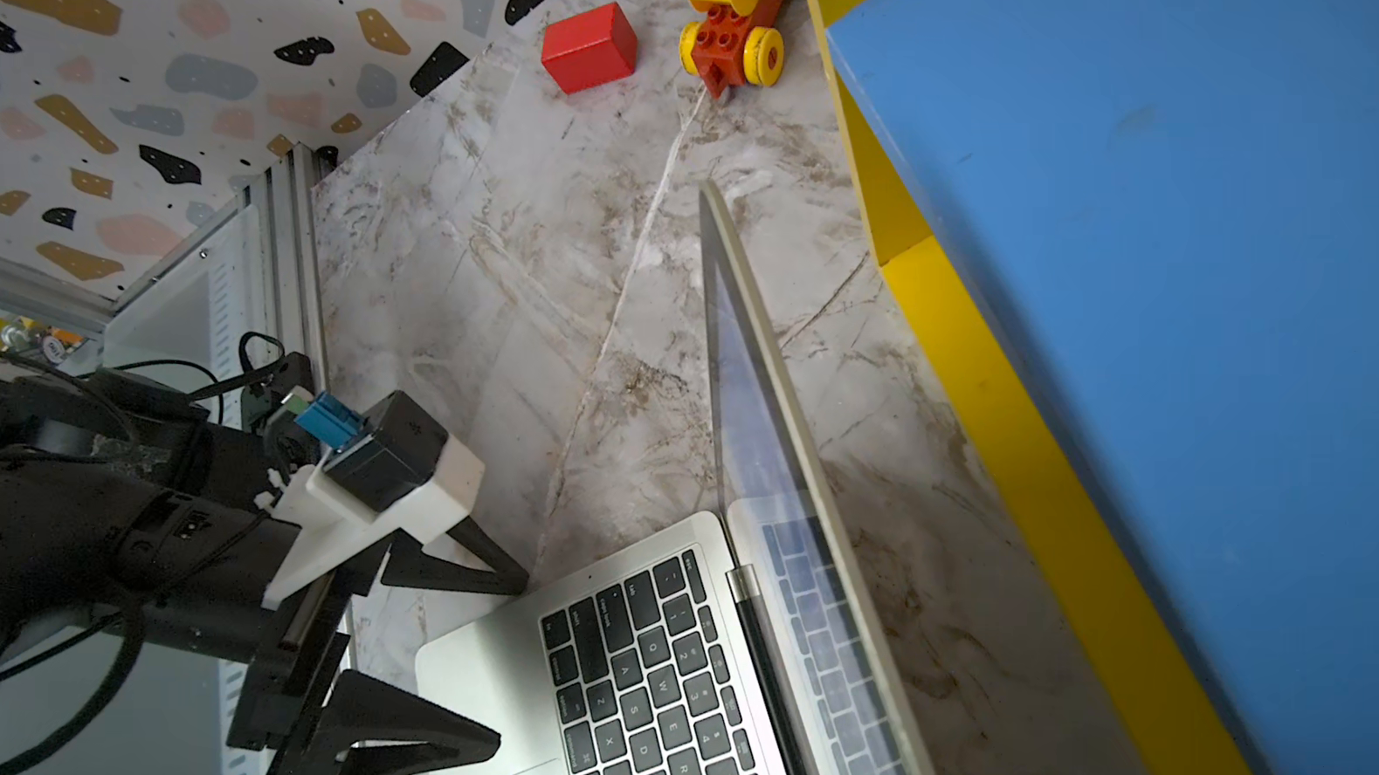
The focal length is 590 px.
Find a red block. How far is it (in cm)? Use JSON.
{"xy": [593, 40], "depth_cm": 38.9}
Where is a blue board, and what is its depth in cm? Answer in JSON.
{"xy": [1245, 171], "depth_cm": 12.9}
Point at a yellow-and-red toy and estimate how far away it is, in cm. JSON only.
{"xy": [727, 62], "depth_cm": 34.7}
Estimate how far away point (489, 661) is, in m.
0.344
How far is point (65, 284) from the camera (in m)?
0.580
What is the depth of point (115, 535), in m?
0.221
